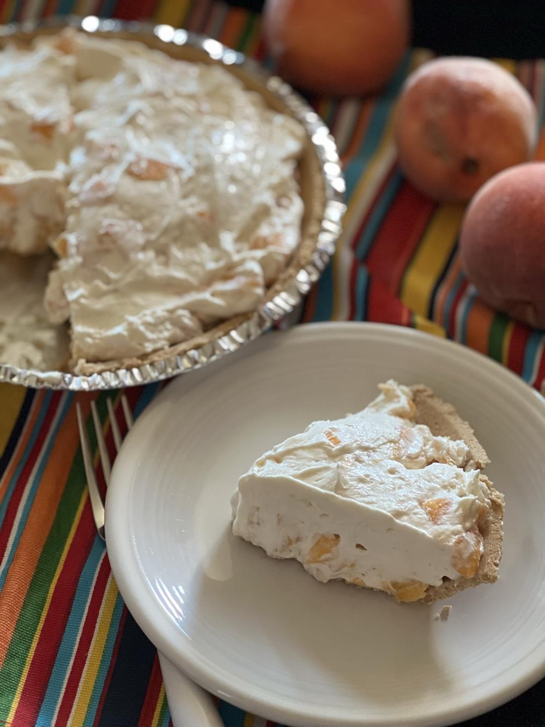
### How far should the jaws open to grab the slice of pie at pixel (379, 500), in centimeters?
Roughly 7.7 centimeters

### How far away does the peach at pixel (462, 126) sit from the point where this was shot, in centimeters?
Roughly 56.3 centimeters

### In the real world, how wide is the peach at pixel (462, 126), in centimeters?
Roughly 7.1 centimeters

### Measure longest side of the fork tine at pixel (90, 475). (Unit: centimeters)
Roughly 5.7 centimeters

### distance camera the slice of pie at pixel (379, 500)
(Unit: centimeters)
Roughly 43.1 centimeters

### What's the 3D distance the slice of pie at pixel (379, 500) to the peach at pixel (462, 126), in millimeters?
Roughly 216 millimeters

